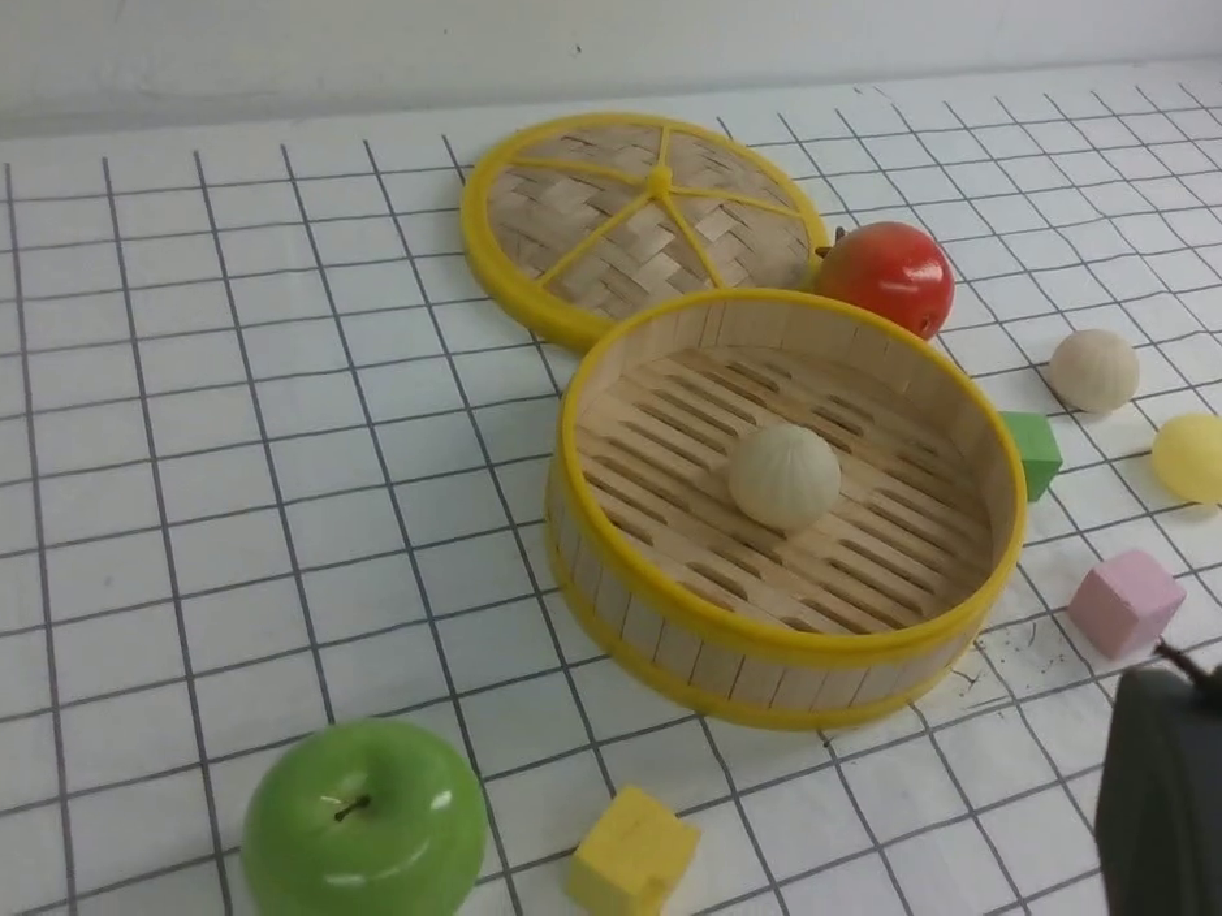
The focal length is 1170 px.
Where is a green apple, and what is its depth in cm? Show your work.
Location: (366, 809)
Opposite edges: (246, 817), (486, 817)
Apparent span = 486 - 246 = 240 px
True span ~ 7.6 cm
Depth = focal length * true span / apparent span = 1170 * 7.6 / 240 = 37.0 cm
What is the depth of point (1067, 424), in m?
0.685
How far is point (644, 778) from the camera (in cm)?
48.1
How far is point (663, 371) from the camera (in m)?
0.600
